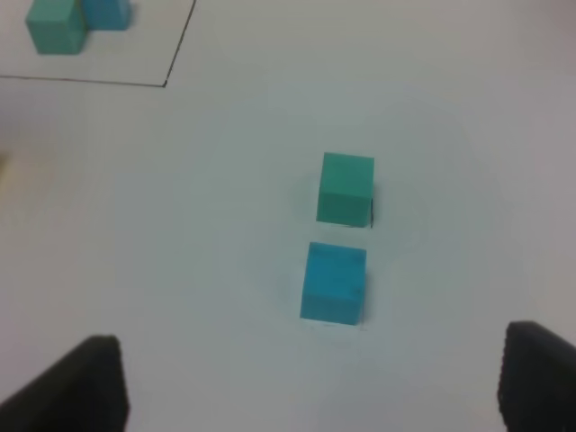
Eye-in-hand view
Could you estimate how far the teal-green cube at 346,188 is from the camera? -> 39.9 cm
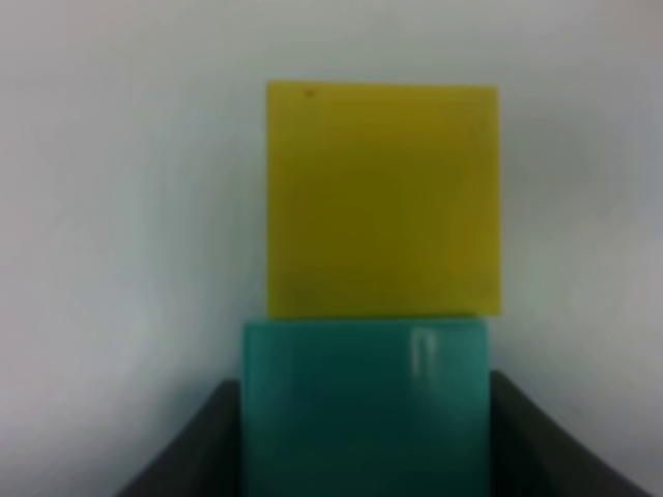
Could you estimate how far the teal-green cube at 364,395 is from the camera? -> 10.1 cm
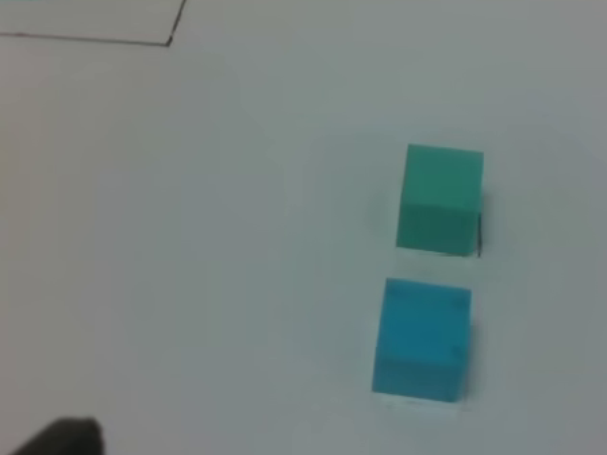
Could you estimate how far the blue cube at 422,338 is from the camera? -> 35.9 cm
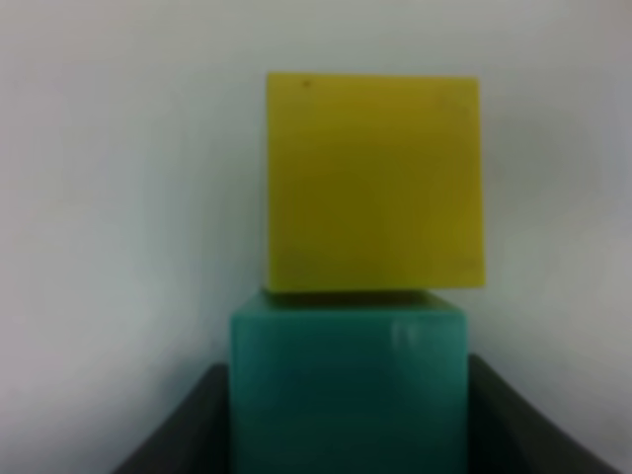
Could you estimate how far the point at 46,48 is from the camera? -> 14.4 cm
